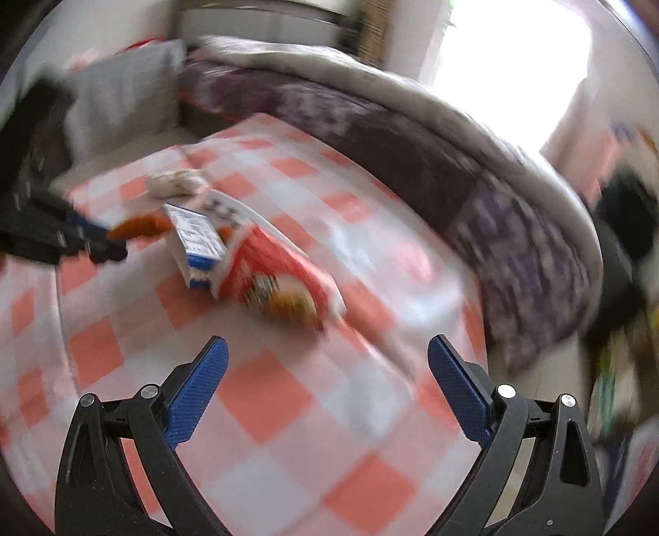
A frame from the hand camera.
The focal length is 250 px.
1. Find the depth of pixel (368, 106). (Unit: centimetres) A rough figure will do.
45 cm.
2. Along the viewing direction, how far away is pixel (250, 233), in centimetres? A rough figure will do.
19 cm.
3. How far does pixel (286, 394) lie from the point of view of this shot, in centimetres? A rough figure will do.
17 cm.
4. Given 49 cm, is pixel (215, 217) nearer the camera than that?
Yes.
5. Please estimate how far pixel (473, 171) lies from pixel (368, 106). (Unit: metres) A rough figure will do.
0.26 m.
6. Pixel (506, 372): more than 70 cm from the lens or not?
No.
